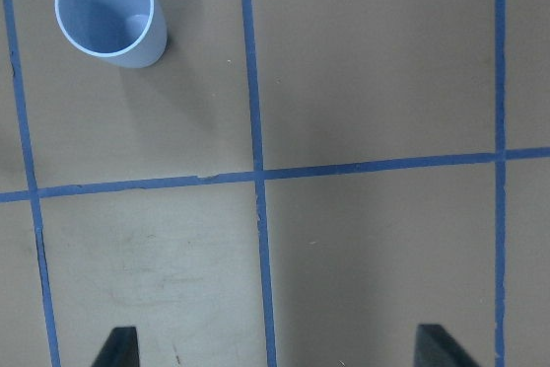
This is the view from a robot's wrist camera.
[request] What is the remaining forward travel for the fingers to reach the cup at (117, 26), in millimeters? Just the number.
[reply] 333
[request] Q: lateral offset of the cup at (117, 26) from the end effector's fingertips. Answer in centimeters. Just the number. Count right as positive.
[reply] -14.2
